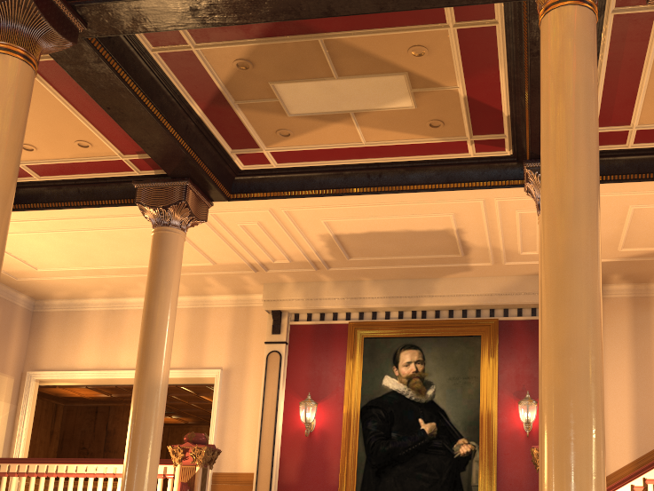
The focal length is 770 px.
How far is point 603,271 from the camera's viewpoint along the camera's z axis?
11.8 m

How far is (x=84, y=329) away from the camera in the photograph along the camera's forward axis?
48.3 feet

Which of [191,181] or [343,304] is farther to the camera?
[343,304]

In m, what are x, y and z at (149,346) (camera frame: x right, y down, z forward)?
(-1.86, 1.09, 8.38)

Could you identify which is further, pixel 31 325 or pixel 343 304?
pixel 31 325

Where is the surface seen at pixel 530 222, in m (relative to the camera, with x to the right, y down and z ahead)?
(2.73, -0.32, 10.33)

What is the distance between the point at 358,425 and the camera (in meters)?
12.4

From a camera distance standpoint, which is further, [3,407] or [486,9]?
[3,407]

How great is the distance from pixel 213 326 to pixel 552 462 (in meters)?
10.6

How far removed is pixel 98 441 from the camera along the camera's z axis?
16.3 m

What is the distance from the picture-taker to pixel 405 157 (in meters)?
8.68

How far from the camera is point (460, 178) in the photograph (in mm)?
8642

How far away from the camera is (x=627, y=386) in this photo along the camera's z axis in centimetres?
1175

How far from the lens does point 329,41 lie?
22.7ft

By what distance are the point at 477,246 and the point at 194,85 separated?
16.8 feet

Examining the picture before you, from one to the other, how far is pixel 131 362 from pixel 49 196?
5.03 m

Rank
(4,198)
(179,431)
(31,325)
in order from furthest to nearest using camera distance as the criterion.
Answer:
1. (179,431)
2. (31,325)
3. (4,198)

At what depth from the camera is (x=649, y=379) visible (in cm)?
1170

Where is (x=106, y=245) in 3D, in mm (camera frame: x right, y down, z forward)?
(-3296, 41, 12187)

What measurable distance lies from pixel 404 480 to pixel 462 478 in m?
0.94

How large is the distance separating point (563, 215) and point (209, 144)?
5.05 metres

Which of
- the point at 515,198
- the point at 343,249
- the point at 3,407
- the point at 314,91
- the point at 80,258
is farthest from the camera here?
the point at 3,407

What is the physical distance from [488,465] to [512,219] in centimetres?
400
